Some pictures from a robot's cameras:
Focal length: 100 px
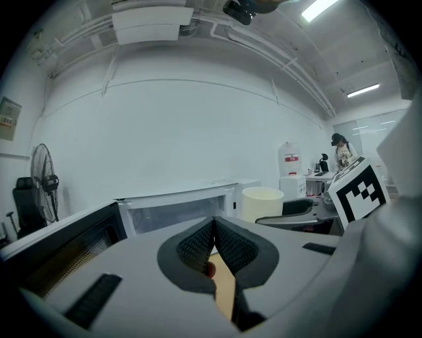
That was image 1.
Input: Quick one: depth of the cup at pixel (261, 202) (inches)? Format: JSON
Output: {"answer_in": 5.7}
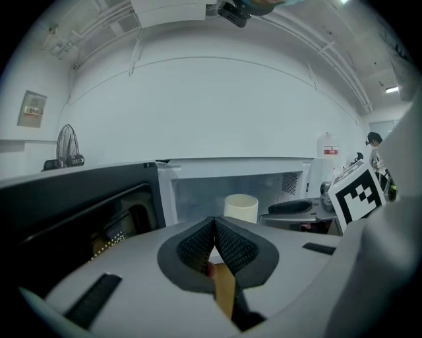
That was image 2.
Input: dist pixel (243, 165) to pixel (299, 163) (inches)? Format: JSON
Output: {"answer_in": 5.4}
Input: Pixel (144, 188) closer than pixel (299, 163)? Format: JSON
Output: {"answer": true}
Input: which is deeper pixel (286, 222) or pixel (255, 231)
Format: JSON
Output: {"answer": "pixel (286, 222)"}
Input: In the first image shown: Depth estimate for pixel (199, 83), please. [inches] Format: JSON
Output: {"answer_in": 38.5}
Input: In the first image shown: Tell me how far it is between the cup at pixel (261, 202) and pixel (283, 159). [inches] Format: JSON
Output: {"answer_in": 58.3}
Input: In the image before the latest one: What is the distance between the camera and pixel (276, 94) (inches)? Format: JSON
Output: {"answer_in": 56.2}
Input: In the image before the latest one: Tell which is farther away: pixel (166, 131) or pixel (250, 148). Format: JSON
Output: {"answer": "pixel (250, 148)"}
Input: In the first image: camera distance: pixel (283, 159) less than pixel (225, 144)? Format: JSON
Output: {"answer": false}
